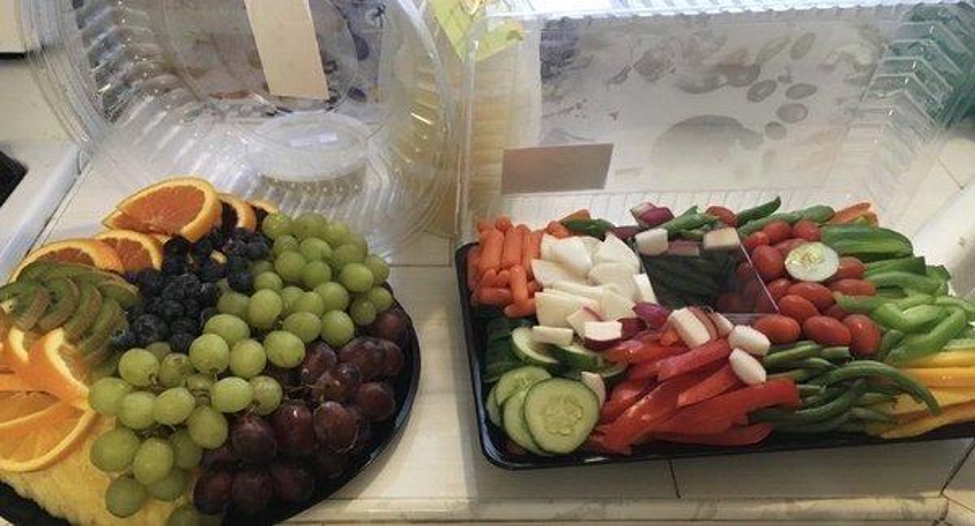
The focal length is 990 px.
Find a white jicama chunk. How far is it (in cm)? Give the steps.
Location: (559, 307)
Edges: (535, 310), (598, 304)
Span in the image = sqrt((598 - 535)^2 + (310 - 304)^2) = 63 px
Physical span: about 4.7 cm
Depth = focal length * physical span / span in the image = 990 * 4.7 / 63 = 73.9 cm
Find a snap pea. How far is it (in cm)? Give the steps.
Location: (884, 374)
Edges: (813, 380), (936, 400)
Span in the image = sqrt((936 - 813)^2 + (400 - 380)^2) = 125 px
Physical span: about 8.7 cm
Depth = focal length * physical span / span in the image = 990 * 8.7 / 125 = 68.9 cm
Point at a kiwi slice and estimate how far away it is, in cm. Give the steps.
Location: (83, 310)
Edges: (72, 340), (93, 286)
Span in the image = sqrt((93 - 72)^2 + (340 - 286)^2) = 58 px
Physical span: about 3.9 cm
Depth = focal length * physical span / span in the image = 990 * 3.9 / 58 = 66.6 cm
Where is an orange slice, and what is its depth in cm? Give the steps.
Location: (75, 255)
Edges: (21, 262), (117, 255)
Span in the image = sqrt((117 - 21)^2 + (262 - 255)^2) = 96 px
Physical span: about 7.2 cm
Depth = focal length * physical span / span in the image = 990 * 7.2 / 96 = 74.2 cm
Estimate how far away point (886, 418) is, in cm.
70.2
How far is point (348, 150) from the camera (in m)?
0.908
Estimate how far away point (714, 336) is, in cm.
69.9
